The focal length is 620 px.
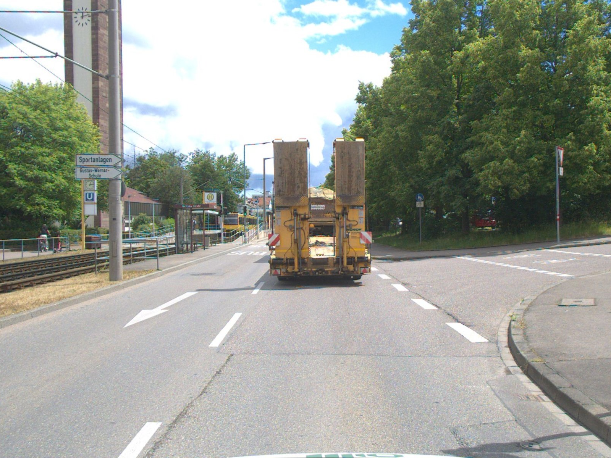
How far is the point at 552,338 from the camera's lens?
24.5 ft

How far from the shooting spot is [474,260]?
2123cm

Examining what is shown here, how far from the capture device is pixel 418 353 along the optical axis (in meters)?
7.42

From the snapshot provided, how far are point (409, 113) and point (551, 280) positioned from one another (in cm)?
2641

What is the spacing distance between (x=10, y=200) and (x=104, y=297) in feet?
98.3

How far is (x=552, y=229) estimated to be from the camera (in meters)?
28.6

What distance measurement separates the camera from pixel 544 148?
86.4ft

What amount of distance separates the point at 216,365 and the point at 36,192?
36.6 metres

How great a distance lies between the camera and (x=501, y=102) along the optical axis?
27.7m

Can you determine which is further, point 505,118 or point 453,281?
point 505,118

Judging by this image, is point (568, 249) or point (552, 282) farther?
point (568, 249)

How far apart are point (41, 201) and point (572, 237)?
30.8m

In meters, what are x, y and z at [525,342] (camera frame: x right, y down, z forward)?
(2.65, 1.31, 7.37)

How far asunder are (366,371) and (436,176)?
88.2 feet

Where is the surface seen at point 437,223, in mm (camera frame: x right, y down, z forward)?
(9636, -389, 44717)

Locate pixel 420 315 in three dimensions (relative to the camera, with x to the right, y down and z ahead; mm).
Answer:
(1933, 1384, 10339)

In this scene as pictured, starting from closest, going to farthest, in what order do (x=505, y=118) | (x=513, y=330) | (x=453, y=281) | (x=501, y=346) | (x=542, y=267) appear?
(x=501, y=346) → (x=513, y=330) → (x=453, y=281) → (x=542, y=267) → (x=505, y=118)

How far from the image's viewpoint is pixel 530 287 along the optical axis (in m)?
12.9

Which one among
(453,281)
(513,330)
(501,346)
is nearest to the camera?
(501,346)

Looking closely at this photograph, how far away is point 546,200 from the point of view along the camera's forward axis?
3082 cm

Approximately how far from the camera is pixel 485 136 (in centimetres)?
2772

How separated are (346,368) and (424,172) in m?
27.2

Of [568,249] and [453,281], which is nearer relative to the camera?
[453,281]
